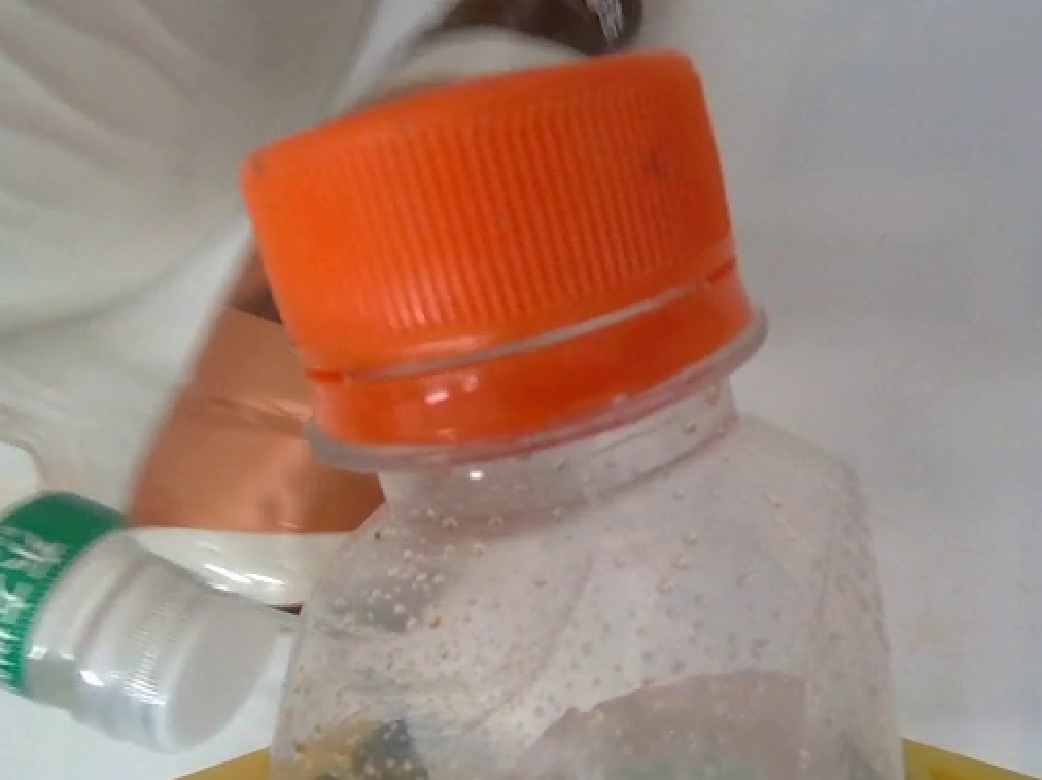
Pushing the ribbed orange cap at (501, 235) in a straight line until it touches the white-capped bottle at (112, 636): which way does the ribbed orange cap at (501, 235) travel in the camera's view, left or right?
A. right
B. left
B
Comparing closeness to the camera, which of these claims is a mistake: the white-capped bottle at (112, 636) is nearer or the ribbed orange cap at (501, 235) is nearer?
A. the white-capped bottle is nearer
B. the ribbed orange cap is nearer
A
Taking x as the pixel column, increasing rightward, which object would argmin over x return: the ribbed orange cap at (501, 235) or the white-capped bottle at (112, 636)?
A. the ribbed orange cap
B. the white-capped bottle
B
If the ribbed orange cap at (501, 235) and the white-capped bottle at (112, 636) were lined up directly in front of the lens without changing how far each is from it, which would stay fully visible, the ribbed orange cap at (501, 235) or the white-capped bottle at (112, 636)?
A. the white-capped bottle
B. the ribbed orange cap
B
